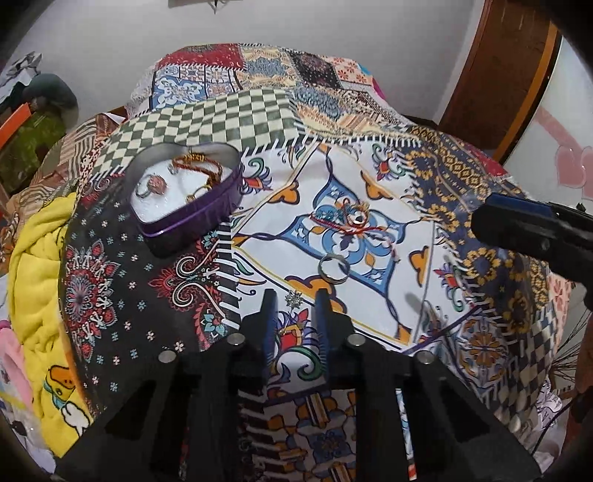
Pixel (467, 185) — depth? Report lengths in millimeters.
218
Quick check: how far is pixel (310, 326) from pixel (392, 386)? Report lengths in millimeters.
73
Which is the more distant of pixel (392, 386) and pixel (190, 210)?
pixel (190, 210)
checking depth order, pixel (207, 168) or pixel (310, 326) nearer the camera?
pixel (310, 326)
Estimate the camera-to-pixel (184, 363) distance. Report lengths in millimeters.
63
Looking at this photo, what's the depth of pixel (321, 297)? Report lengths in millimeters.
116
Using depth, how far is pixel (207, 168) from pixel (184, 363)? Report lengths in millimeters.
152
